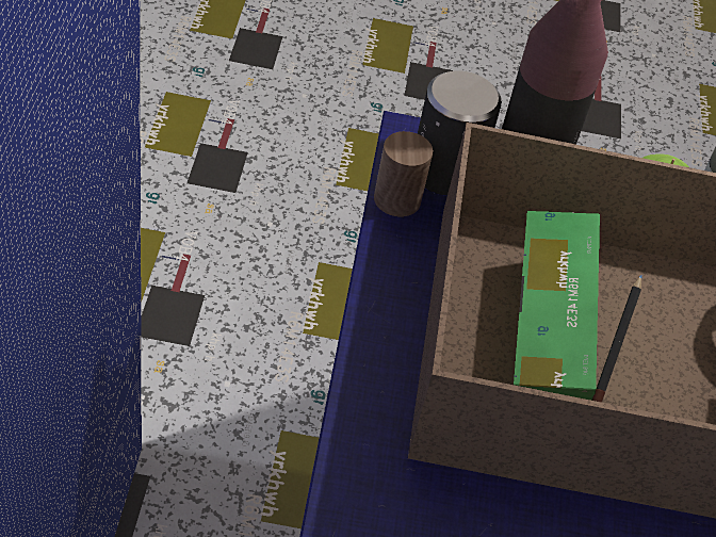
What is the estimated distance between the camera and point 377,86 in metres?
2.560

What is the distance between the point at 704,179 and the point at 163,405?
108.5 centimetres

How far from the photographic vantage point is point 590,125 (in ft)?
8.429

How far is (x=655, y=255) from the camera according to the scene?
48.52 inches

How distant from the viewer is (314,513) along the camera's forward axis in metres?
0.994

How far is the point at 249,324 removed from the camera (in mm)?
2105

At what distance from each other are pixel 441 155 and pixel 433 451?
1.057 feet

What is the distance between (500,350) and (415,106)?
4.817ft

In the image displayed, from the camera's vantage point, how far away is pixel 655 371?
3.716ft

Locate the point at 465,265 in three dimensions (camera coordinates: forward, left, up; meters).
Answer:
(1.189, -0.104, 0.003)

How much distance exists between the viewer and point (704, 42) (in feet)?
9.247

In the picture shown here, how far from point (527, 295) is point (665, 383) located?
0.534 ft

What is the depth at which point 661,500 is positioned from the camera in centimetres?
103.0

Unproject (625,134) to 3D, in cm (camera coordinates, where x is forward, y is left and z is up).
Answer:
(256.4, -56.2, 28.1)

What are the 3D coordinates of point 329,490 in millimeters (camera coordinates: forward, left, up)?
(1009, 23, -182)

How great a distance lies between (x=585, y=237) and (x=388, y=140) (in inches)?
8.45

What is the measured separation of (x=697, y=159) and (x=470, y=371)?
159.2 cm

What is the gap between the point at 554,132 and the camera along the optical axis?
117.3cm
